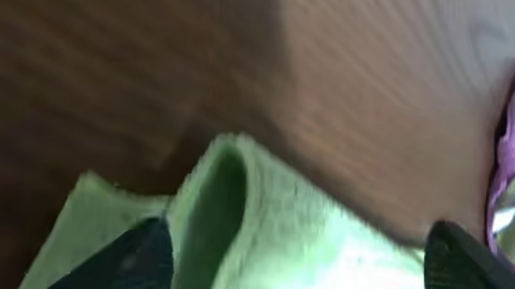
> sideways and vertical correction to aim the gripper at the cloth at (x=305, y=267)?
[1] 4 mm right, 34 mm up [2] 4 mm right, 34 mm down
2
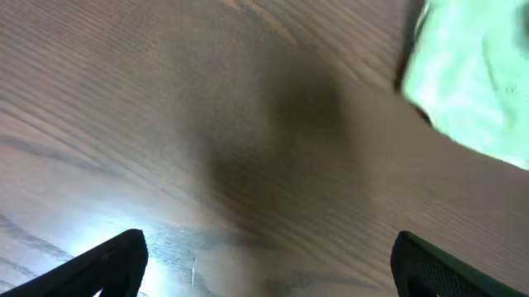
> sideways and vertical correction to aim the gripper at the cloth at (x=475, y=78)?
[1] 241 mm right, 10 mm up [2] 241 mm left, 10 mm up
1
